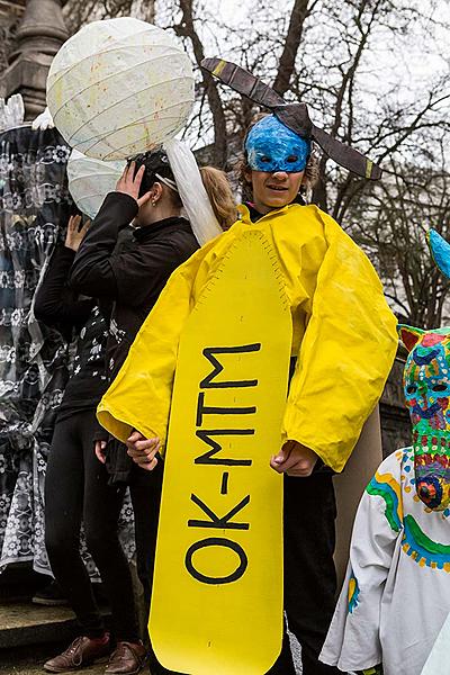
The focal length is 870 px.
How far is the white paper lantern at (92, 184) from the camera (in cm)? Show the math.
Edges: (104, 161), (92, 219)
Physical size: about 22.7 cm
Size in pixels = sqrt((104 - 92)^2 + (219 - 161)^2) = 59 px
Distance from the camera = focal length * physical size / size in pixels = 870 * 22.7 / 59 = 334.7 cm
